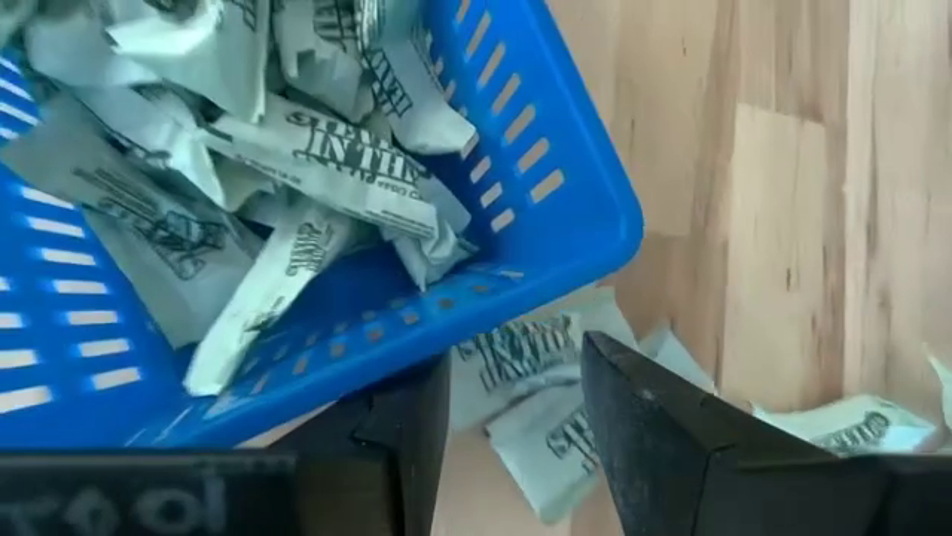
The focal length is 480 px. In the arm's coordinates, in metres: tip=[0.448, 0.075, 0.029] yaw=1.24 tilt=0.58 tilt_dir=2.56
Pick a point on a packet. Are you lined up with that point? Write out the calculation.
Packet: at (308, 238)
Where the gripper would land: (502, 360)
Gap right in the picture ≈ -0.049 m
Gap up in the picture ≈ 0.025 m
Picture right, in the arm's axes = (cos(yaw), sin(yaw)) = (cos(1.24), sin(1.24)) = (0.325, 0.946)
Picture up, in the arm's axes = (-sin(yaw), cos(yaw)) = (-0.946, 0.325)
Move = gap right × picture right + gap up × picture up = -0.049 × (0.325, 0.946) + 0.025 × (-0.946, 0.325) = (-0.040, -0.038) m
Goal = tip + move = (0.448, 0.075) + (-0.040, -0.038) = (0.408, 0.037) m
Length of the move = √((-0.040)² + (-0.038)²) = 0.055 m
Lined up (within 0.02 m)? 0.055 ≥ 0.02, so no
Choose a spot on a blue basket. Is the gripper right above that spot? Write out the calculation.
Blue basket: at (507, 39)
Where the gripper would land: (502, 360)
Gap right in the picture ≈ -0.009 m
Gap up in the picture ≈ 0.059 m
Picture right, in the arm's axes = (cos(yaw), sin(yaw)) = (cos(1.24), sin(1.24)) = (0.325, 0.946)
Picture up, in the arm's axes = (-sin(yaw), cos(yaw)) = (-0.946, 0.325)
Move = gap right × picture right + gap up × picture up = -0.009 × (0.325, 0.946) + 0.059 × (-0.946, 0.325) = (-0.059, 0.011) m
Goal = tip + move = (0.448, 0.075) + (-0.059, 0.011) = (0.389, 0.086) m
Length of the move = √((-0.059)² + 0.011²) = 0.060 m
Lined up (within 0.02 m)? 0.060 ≥ 0.02, so no
